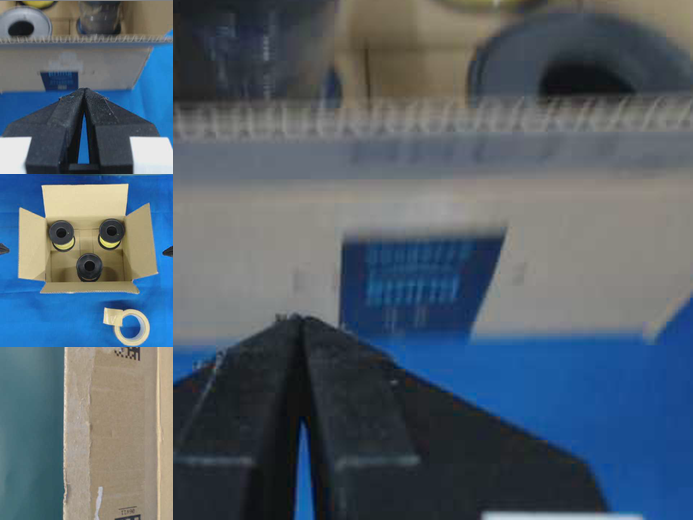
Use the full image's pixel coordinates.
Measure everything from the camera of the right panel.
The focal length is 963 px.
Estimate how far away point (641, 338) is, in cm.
35.9
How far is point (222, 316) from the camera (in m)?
0.335
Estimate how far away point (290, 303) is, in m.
0.328
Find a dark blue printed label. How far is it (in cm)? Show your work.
Position in the image: (425, 283)
Edges: (341, 283), (489, 283)
Span in pixels = 489 - 341 = 148 px
Physical span ≈ 5.0 cm
Depth = focal length × physical span / span in pixels = 963 × 5.0 / 148 = 32.5 cm
